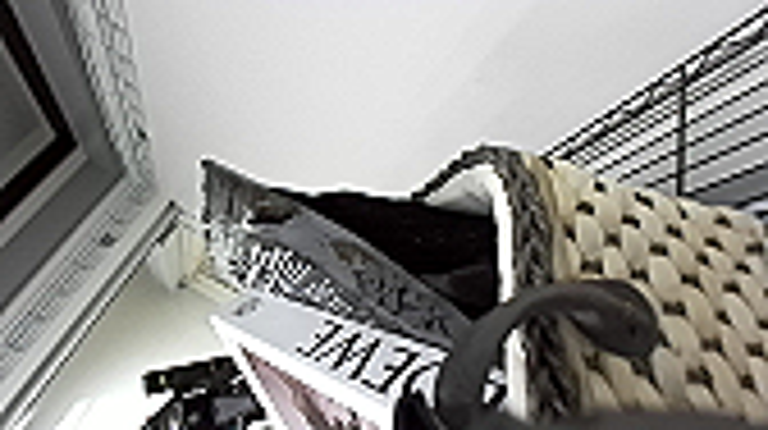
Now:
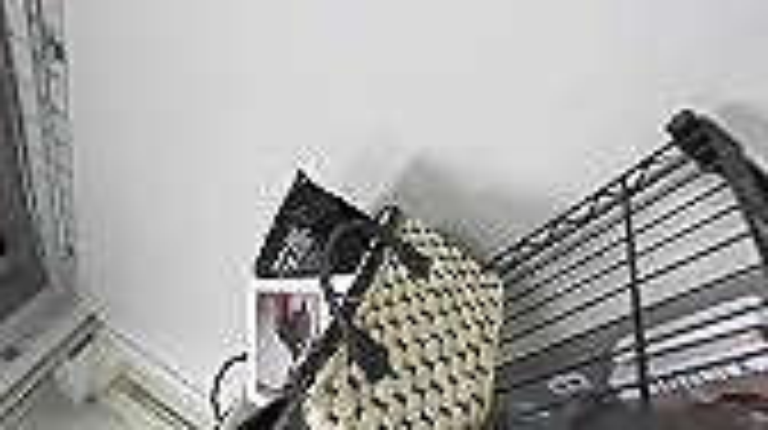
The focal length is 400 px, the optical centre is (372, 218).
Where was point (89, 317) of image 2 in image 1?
[169, 204]
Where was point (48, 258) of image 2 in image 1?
[120, 142]
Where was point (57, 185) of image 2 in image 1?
[113, 49]
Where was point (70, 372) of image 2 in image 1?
[161, 258]
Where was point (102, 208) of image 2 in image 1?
[167, 71]
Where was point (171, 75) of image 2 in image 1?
out of view
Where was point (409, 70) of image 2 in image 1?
out of view
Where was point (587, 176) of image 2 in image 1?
out of view
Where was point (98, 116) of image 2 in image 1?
out of view
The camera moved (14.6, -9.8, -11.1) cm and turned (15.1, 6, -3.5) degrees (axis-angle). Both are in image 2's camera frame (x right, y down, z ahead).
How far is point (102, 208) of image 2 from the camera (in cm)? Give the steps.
Same point in image 1: (167, 71)
Lens distortion: small
Without the rotation = (167, 71) rotated by (-15.1, -6, 3.5) degrees = (133, 164)
Shift in y = 164 - 208 = -44 px
Pixels from centre = 164 - 218 = -54 px
Depth = (focal length × move down - pixels from centre × move ahead) / shift = (400 × (-9.8) - (-54) × (-11.1)) / (-44) = (-3920 - 599.4) / (-44) = -4519.4 / (-44) = 102.7 cm
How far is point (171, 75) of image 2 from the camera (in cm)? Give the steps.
Same point in image 1: out of view, so can't triangulate
Depth by eye ≈ 67.2 cm
